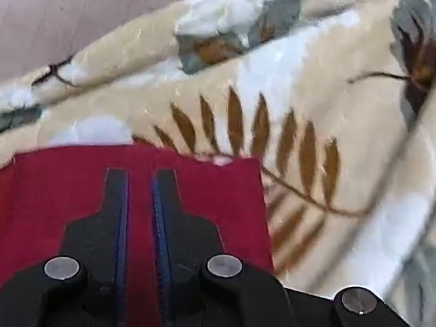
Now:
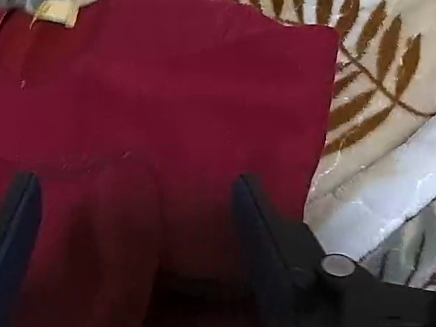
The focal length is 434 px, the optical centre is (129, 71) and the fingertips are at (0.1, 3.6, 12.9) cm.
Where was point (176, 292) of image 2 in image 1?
out of view
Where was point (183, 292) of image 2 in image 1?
out of view
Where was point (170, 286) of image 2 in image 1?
out of view
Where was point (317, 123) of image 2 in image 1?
[264, 258]
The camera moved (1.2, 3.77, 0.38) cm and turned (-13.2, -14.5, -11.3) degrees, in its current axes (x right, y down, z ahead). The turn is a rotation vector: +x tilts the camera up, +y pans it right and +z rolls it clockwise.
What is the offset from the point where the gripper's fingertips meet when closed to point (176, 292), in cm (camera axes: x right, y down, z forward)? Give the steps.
Match in image 1: out of view, so can't triangulate
Estimated depth ≈ 14.3 cm
Right of the camera ≈ 1.7 cm
Down from the camera ≈ 8.1 cm
From the fingertips = (right, down, depth) - fingertips = (1.7, 8.1, 14.3) - (0.1, 3.6, 12.9) = (1.6, 4.5, 1.4) cm
Between the fingers? no
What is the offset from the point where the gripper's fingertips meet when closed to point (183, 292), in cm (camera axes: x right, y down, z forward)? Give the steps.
Match in image 1: out of view, so can't triangulate
Estimated depth ≈ 14.2 cm
Right of the camera ≈ 1.9 cm
Down from the camera ≈ 8.0 cm
From the fingertips = (right, down, depth) - fingertips = (1.9, 8.0, 14.2) - (0.1, 3.6, 12.9) = (1.8, 4.4, 1.3) cm
Between the fingers? no
